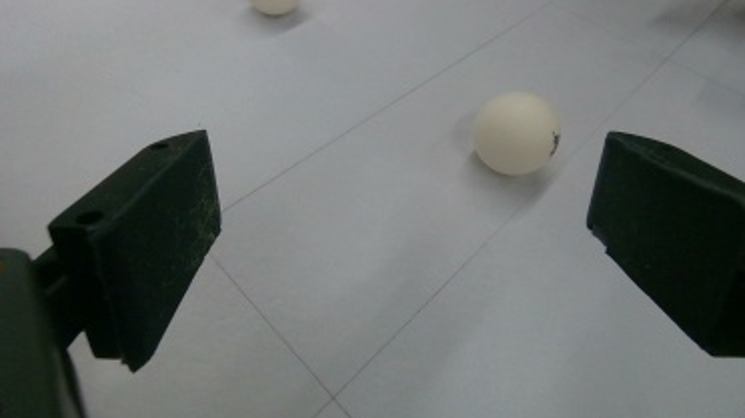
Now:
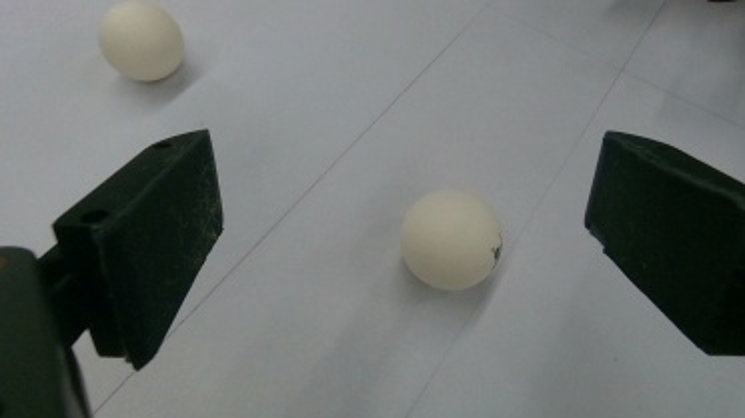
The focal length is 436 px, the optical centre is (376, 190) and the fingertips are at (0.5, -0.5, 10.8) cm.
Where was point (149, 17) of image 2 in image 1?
out of view
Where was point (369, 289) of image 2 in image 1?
[440, 173]
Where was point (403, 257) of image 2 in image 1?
[473, 150]
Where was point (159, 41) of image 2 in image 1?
out of view
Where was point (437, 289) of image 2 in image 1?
[499, 173]
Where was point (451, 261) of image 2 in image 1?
[517, 138]
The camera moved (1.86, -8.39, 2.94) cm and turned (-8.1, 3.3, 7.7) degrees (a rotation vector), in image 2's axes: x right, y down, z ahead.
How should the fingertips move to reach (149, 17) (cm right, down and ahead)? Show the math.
Match in image 1: out of view, so can't triangulate
Depth ≈ 21.6 cm
Right of the camera ≈ -11.4 cm
Down from the camera ≈ -8.7 cm
Offset = (right, down, depth) - fingertips = (-11.4, -8.7, 21.6) - (0.5, -0.5, 10.8) = (-11.9, -8.2, 10.8) cm
Would closing now pinch that exact spot? no
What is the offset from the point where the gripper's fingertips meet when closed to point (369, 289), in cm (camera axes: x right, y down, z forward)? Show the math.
Match in image 1: (440, 173)
Lens distortion: small
Corrected for the turn = (440, 173) rotated by (8.1, -3.3, -7.7) degrees = (408, 104)
Disparity in y = 104 - 289 = -185 px
Pixels from centre = 104 - 190 = -86 px
Depth = (focal length · move down - pixels from centre · move ahead) / disparity = (436 · (-8.39) - (-86) · 2.94) / (-185) = (-3658.04 - (-252.84)) / (-185) = -3405.2 / (-185) = 18.4 cm
Right of the camera = (x - centre x) · depth / focal length = (369 - 376) · 18.4 / 436 = -0.3 cm
Down from the camera = (y - centre y) · depth / focal length = (289 - 190) · 18.4 / 436 = 4.2 cm
Offset = (right, down, depth) - fingertips = (-0.3, 4.2, 18.4) - (0.5, -0.5, 10.8) = (-0.8, 4.7, 7.6) cm
Would closing now pinch that exact spot? no
